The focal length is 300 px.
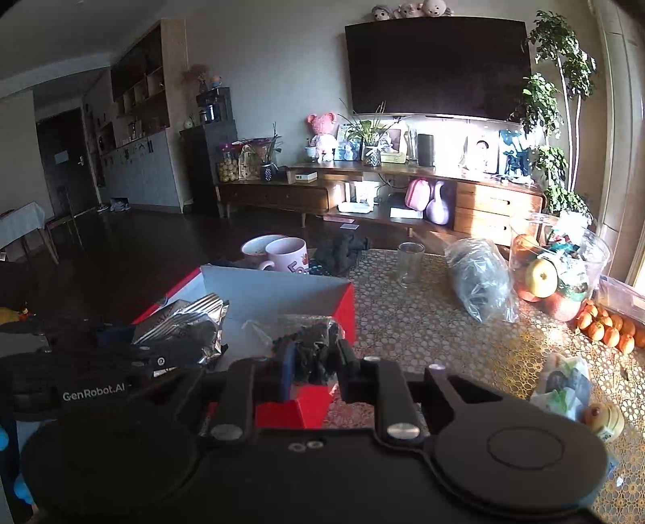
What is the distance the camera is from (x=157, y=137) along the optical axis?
269.2cm

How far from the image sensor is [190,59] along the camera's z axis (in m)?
2.338

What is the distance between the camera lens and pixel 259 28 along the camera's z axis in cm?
185.9

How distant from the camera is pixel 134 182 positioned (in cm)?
336.1

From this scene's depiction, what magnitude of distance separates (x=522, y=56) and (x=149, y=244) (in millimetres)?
3161

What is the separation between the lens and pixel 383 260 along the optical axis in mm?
695

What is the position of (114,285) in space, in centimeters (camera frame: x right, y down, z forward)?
(-147.4, 7.6, 183.8)

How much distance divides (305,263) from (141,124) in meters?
3.894

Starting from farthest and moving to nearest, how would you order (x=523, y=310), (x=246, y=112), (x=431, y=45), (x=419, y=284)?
1. (x=246, y=112)
2. (x=431, y=45)
3. (x=419, y=284)
4. (x=523, y=310)

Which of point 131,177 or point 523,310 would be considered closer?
point 523,310

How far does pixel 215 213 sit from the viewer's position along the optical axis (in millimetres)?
2682

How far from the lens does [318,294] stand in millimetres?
443

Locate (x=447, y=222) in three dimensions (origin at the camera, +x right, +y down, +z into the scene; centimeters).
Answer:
(76.8, -31.2, 163.1)

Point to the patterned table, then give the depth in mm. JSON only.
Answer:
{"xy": [444, 335], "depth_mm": 452}

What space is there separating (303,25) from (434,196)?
1631 mm

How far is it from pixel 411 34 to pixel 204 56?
2053 mm

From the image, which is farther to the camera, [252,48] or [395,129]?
[252,48]

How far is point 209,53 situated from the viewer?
2205 millimetres
